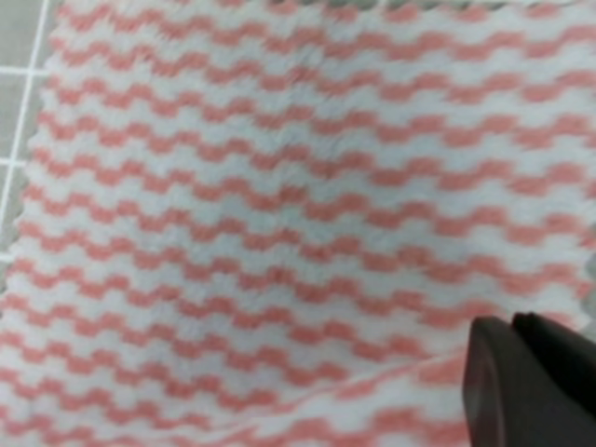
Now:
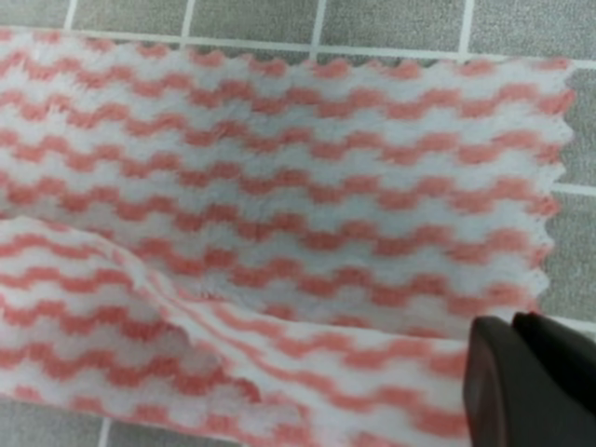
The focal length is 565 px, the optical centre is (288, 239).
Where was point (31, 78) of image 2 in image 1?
[117, 30]
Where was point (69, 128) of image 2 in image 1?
[153, 77]
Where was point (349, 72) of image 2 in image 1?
[419, 16]
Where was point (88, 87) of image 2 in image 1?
[170, 37]
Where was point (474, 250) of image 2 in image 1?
[537, 183]
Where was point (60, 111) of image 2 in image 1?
[145, 60]
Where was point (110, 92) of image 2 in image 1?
[191, 42]
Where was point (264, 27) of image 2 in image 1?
out of view
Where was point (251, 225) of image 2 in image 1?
[324, 163]
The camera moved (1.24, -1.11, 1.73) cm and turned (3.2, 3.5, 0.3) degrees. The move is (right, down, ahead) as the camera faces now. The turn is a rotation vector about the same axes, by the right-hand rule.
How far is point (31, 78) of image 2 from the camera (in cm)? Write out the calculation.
In image 1: (117, 30)
Lens distortion: small
Corrected for the turn = (117, 30) rotated by (-3.2, -3.5, -0.3) degrees = (81, 62)
Disparity in x = 81 - 31 = 50 px
Pixels from centre = 81 - 288 = -207 px
Depth = (focal length · move right - pixels from centre · move ahead) / disparity = (565 · 1.24 - (-207) · 1.73) / 50 = (700.6 - (-358.11)) / 50 = 1058.71 / 50 = 21.2 cm
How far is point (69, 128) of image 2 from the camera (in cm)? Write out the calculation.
In image 1: (153, 77)
Lens distortion: small
Corrected for the turn = (153, 77) rotated by (-3.2, -3.5, -0.3) degrees = (117, 109)
Disparity in x = 117 - 69 = 48 px
Pixels from centre = 117 - 288 = -171 px
Depth = (focal length · move right - pixels from centre · move ahead) / disparity = (565 · 1.24 - (-171) · 1.73) / 48 = (700.6 - (-295.83)) / 48 = 996.43 / 48 = 20.8 cm
